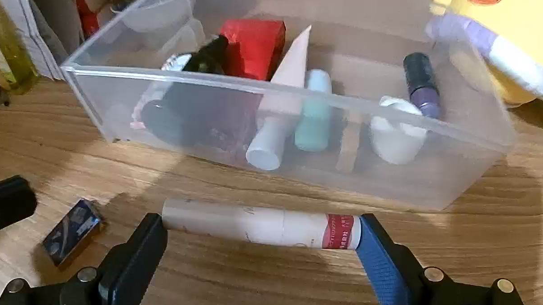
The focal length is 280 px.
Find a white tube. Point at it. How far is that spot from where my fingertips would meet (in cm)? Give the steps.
Where the fingertips would meet: pixel (260, 222), depth ≈ 12.9 cm
White tube: pixel (259, 223), depth ≈ 10.7 cm
Ahead = object depth − fingertip depth = 10.7 − 12.9 = -2.2 cm
Right of the fingertips ≈ -0.1 cm
Down from the fingertips ≈ -0.6 cm
Straight-line distance = √(ahead² + right² + down²) = √((-2.2)² + (-0.1)² + (-0.6)²) = 2.3 cm
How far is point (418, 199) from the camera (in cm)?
14.5
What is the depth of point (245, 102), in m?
0.12
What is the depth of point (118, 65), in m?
0.19
